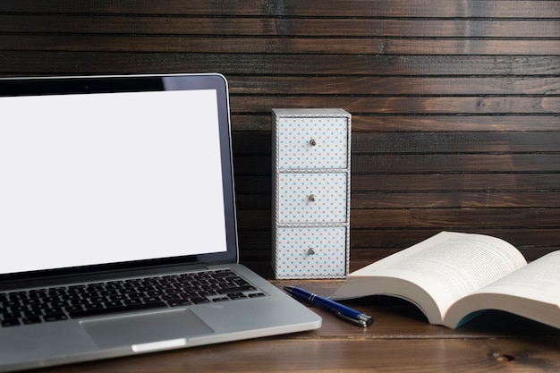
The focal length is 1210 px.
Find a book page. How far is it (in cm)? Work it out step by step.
Position in the image: (447, 266)
Edges: (335, 294), (522, 257)
Size in pixels = sqrt((522 - 335)^2 + (294 - 257)^2) = 191 px
True size ≈ 18.3 cm
Depth = focal length * true size / size in pixels = 1210 * 18.3 / 191 = 115.9 cm
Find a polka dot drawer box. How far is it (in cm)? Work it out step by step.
Position in the image: (311, 193)
Edges: (309, 109), (311, 277)
Size in pixels = sqrt((311 - 309)^2 + (277 - 109)^2) = 168 px
True size ≈ 17.4 cm
Depth = focal length * true size / size in pixels = 1210 * 17.4 / 168 = 125.3 cm
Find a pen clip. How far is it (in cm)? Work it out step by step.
Position in the image: (351, 319)
Edges: (334, 312), (367, 326)
Size in pixels = sqrt((367 - 334)^2 + (326 - 312)^2) = 36 px
True size ≈ 3.2 cm
Depth = focal length * true size / size in pixels = 1210 * 3.2 / 36 = 107.6 cm
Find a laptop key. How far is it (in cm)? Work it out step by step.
Position in the image: (116, 309)
Edges: (69, 314), (165, 304)
Size in pixels = sqrt((165 - 69)^2 + (314 - 304)^2) = 97 px
True size ≈ 8.6 cm
Depth = focal length * true size / size in pixels = 1210 * 8.6 / 97 = 107.3 cm
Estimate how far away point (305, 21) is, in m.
1.315
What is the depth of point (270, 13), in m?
1.310
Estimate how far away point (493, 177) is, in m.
1.368
